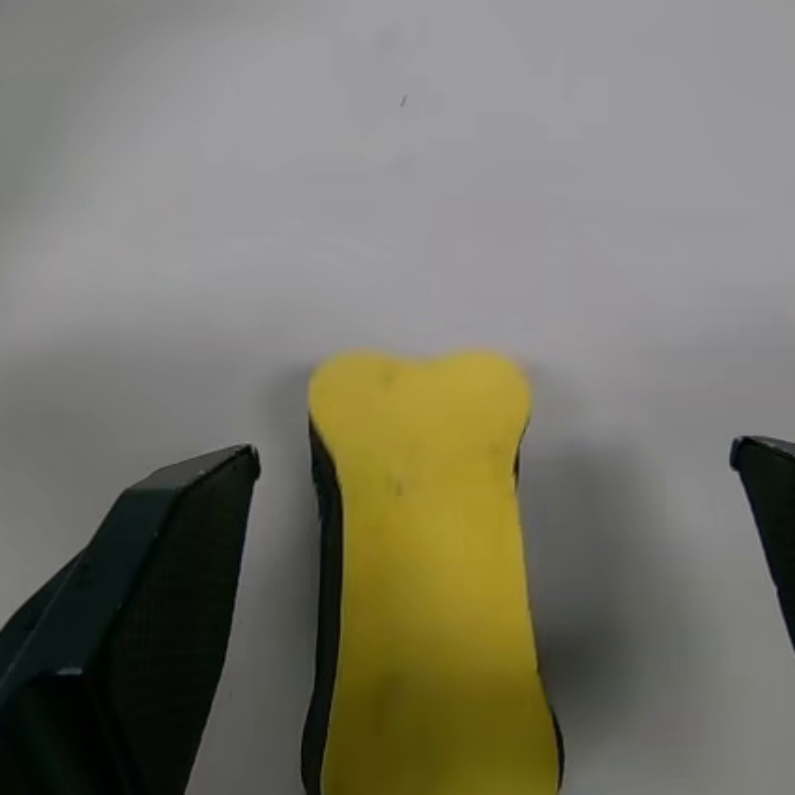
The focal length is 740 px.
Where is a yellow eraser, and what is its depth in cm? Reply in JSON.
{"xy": [429, 719], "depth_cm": 9.7}
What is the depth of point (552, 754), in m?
0.10
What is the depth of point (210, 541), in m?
0.08
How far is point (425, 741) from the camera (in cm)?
9.6
